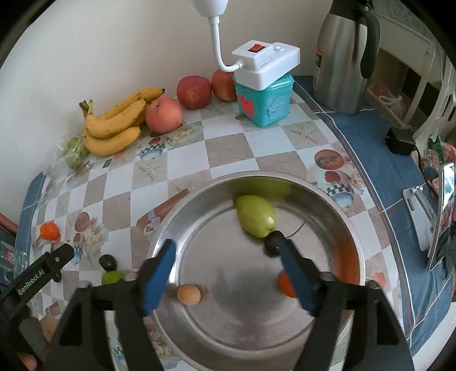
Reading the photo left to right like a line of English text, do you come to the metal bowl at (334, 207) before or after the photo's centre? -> After
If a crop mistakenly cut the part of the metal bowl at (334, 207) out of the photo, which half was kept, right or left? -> Left
